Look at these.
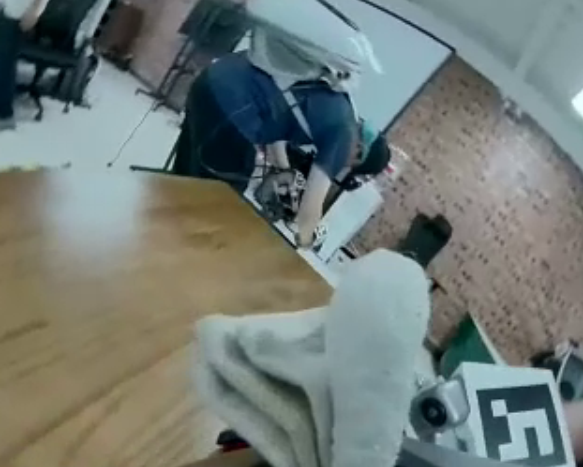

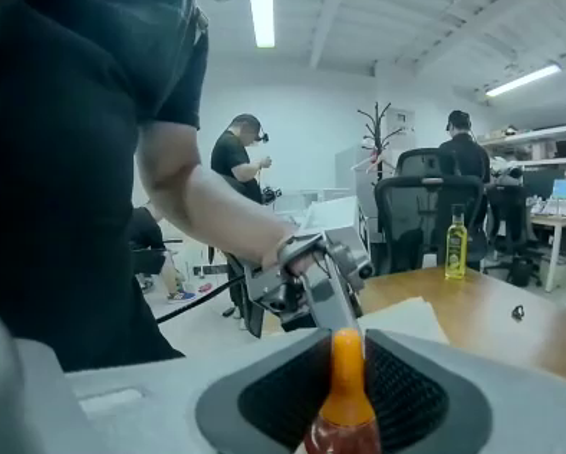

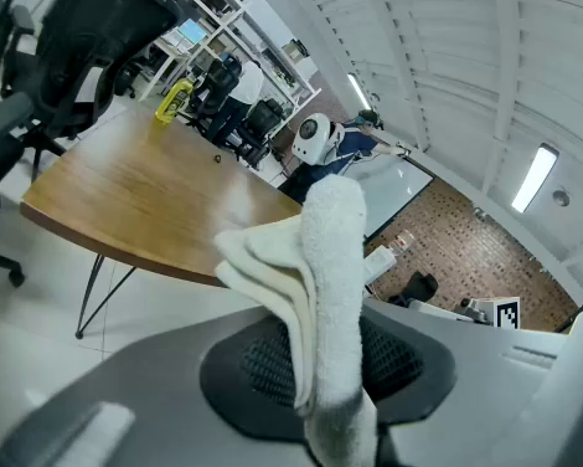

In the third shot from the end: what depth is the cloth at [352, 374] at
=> 0.07 m.
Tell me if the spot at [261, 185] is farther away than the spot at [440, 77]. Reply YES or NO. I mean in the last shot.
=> NO.
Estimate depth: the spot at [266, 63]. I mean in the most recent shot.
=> 2.54 m.
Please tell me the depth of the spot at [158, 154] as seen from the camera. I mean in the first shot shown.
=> 2.73 m.
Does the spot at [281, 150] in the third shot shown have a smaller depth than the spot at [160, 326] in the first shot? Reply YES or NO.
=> NO.
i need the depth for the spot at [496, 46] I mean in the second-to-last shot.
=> 1.26 m.
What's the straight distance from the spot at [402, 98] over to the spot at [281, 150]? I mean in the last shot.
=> 4.14 m.
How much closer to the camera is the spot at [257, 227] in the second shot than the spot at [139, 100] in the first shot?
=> 3.30 m.
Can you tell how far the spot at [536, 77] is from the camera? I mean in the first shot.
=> 2.22 m.
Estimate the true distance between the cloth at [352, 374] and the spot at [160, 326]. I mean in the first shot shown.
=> 0.29 m.
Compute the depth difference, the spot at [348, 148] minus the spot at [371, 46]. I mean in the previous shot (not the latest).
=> 0.81 m.
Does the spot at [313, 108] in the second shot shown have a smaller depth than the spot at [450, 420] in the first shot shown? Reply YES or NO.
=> NO.
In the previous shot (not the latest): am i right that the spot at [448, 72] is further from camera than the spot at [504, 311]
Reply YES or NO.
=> YES.
